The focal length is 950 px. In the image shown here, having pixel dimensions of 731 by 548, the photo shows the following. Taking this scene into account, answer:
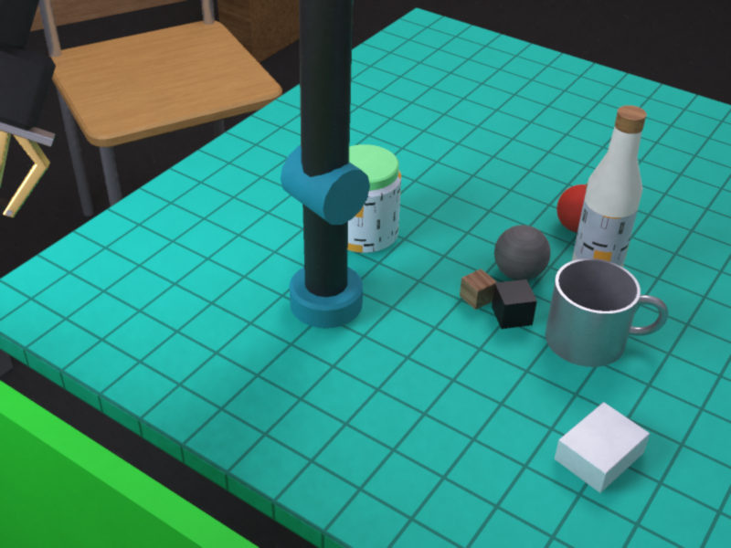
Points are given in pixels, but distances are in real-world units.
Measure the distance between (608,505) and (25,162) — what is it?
2.214m

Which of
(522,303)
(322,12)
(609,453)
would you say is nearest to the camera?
(322,12)

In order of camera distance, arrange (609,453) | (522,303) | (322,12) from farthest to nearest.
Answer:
1. (522,303)
2. (609,453)
3. (322,12)

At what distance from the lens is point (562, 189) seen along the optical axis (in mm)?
1298

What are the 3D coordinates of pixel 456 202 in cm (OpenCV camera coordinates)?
(12.1, -9.6, 127.0)

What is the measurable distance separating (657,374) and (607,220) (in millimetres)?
178

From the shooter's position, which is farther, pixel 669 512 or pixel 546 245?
pixel 546 245

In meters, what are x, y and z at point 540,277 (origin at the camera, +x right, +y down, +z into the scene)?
(0.212, 0.004, 1.156)

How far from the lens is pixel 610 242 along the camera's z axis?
3.549 feet

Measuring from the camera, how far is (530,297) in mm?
1071

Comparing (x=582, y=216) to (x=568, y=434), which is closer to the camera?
(x=568, y=434)

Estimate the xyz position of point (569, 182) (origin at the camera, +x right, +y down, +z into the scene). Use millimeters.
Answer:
(281, -126, 1311)

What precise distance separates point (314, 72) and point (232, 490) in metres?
0.411

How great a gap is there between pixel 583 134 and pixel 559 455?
24.45 inches

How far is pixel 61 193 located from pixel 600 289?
1.871m

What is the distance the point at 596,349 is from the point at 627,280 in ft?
0.281

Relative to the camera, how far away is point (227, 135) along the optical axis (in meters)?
1.385

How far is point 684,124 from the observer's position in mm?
1433

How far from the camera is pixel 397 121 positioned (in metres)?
1.423

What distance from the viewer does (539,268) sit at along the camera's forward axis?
3.664ft

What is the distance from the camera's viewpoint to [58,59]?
2198 mm

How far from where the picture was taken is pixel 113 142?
196.8cm

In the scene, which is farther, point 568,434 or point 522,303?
point 522,303
